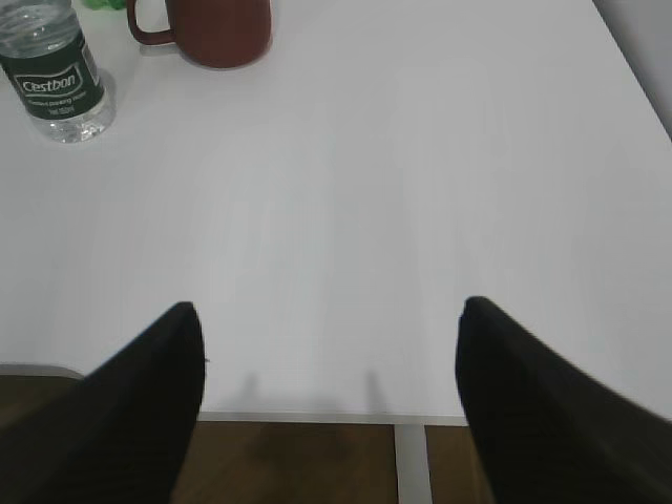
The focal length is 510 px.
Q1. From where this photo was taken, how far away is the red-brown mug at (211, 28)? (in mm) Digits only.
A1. 407

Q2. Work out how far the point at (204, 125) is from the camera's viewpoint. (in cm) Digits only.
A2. 39.7

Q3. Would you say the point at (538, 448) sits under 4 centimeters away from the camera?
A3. no

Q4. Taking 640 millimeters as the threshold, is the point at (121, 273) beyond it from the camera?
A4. no

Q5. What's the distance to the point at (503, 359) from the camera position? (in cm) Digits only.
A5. 9.4

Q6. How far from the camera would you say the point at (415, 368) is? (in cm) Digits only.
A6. 29.0

